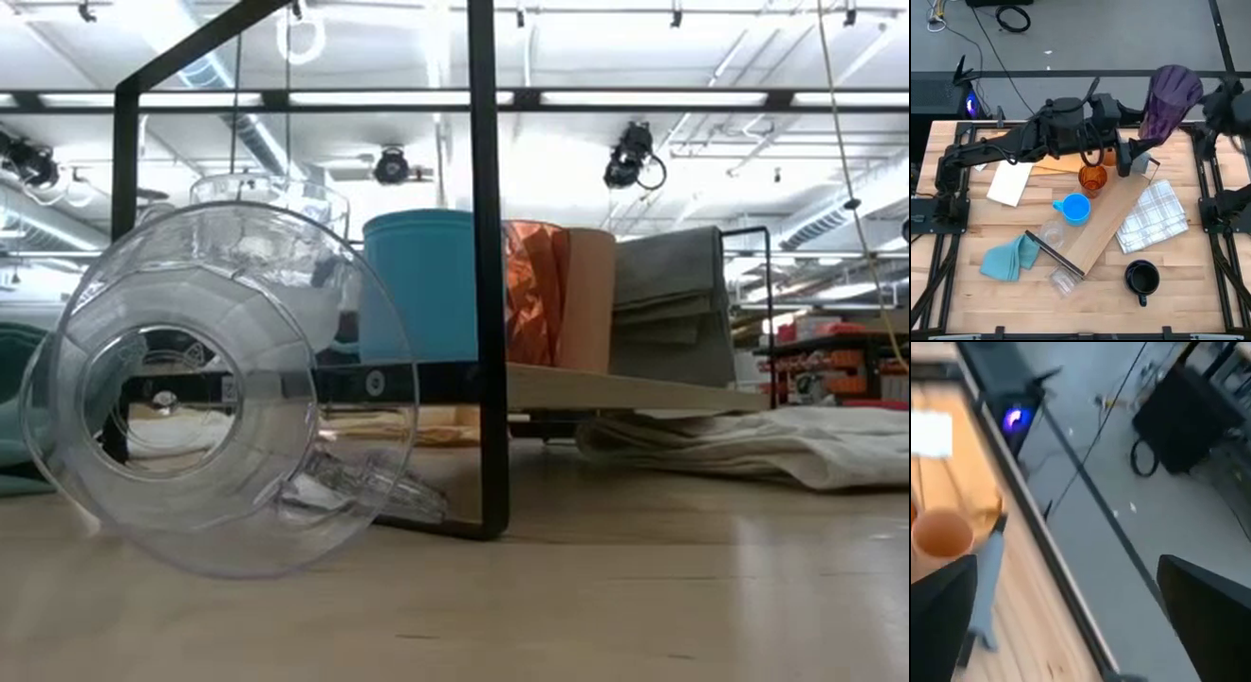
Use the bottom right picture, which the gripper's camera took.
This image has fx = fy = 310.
what's the forward distance to the tan cup near (x=940, y=534) from the fingertips along the gripper's axis
Round it.
About 28 cm.
Before grasping the tan cup near (x=940, y=534), should you move the gripper right? Reply YES or NO.
NO.
